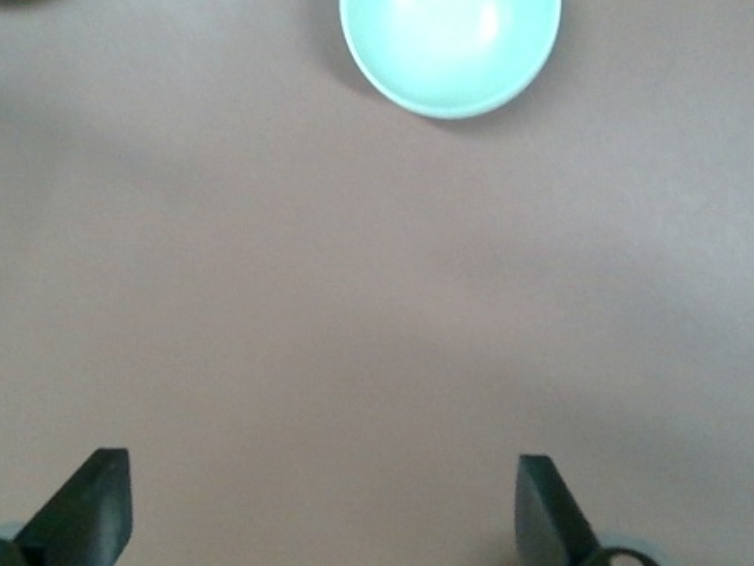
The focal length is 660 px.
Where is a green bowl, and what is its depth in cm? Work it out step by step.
Location: (452, 2)
Endpoints: (340, 0), (560, 0)
Size in the image = 560 - 340 = 220 px
Actual size ~ 13.7 cm
Depth = focal length * actual size / size in the image = 660 * 13.7 / 220 = 41.1 cm
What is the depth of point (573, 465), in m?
0.518
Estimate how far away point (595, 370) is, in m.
0.503
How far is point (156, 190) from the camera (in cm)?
48.4
